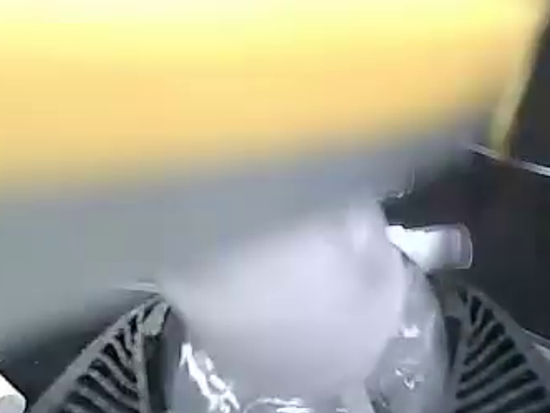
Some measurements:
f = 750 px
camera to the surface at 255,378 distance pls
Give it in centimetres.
approx. 10.7 cm
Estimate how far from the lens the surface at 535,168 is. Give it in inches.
approx. 11.6 in
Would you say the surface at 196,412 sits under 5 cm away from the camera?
no
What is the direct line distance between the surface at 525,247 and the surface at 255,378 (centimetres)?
approx. 19.5 cm
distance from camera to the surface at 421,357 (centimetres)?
approx. 10.9 cm
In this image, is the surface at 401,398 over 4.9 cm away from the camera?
yes
